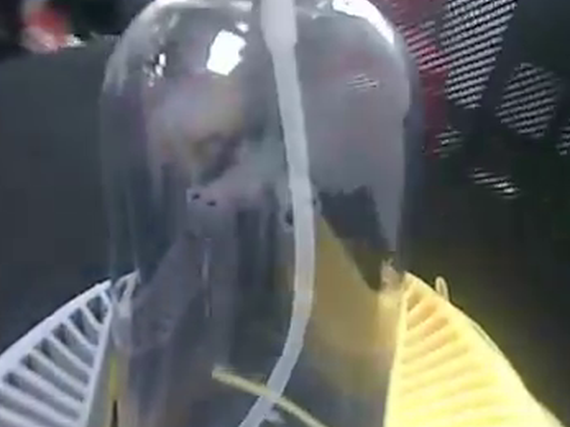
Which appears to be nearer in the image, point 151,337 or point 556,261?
point 151,337

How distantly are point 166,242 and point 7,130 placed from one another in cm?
31.0

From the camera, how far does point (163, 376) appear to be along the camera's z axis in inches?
4.15

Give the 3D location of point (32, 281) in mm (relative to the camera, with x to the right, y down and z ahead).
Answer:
(-101, 27, 298)

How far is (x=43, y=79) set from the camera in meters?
0.427

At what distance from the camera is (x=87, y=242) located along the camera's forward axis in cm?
32.5

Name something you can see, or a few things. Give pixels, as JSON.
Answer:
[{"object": "clear plastic bottle", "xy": [234, 142]}]

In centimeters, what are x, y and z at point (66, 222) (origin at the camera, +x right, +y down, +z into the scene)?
(-9.8, 0.4, 33.2)

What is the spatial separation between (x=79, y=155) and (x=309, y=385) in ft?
0.974

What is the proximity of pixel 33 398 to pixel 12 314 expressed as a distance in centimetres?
20.2

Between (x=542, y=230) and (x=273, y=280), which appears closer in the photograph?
(x=273, y=280)

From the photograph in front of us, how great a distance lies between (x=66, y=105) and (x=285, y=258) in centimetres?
34.2

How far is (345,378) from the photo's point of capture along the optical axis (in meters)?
0.105

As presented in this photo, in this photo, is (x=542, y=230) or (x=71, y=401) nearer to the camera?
(x=71, y=401)

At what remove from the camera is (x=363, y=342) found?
0.342 feet

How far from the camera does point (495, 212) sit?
1.374ft

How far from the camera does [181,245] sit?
9.7cm

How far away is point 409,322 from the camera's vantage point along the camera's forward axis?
0.113 meters
